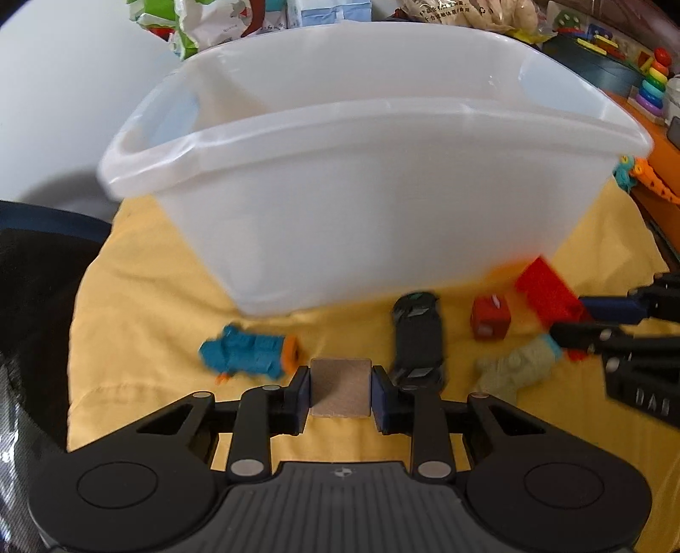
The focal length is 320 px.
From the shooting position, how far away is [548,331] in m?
0.174

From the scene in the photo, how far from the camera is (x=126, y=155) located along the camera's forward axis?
8.6cm

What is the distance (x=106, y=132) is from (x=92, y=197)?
19.5cm

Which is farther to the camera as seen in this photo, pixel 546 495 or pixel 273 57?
pixel 273 57

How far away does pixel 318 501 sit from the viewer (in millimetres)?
51

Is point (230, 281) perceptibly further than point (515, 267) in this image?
No

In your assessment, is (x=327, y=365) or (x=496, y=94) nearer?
(x=327, y=365)

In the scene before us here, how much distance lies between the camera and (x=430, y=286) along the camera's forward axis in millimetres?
201

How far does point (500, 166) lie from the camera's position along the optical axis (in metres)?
0.115

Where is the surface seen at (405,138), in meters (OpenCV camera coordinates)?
(0.021, -0.052, 0.089)

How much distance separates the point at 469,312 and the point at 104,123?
0.746 meters

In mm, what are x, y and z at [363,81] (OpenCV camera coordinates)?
(19, -182, 215)

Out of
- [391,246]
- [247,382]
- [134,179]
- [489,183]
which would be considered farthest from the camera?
[247,382]

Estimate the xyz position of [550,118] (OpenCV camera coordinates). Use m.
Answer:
(0.079, -0.069, 0.084)

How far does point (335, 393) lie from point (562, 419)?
0.478ft

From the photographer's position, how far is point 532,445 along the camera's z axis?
0.062m

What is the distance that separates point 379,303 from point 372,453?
9.3 centimetres

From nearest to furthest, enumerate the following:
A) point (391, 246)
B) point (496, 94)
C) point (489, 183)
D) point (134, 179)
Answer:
point (134, 179)
point (489, 183)
point (391, 246)
point (496, 94)

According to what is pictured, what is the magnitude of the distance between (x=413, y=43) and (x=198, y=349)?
0.284 meters

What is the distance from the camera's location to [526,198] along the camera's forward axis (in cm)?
13.5

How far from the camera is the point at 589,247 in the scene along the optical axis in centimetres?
21.0

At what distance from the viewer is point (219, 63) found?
178 mm

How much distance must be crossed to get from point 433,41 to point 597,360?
27.5cm
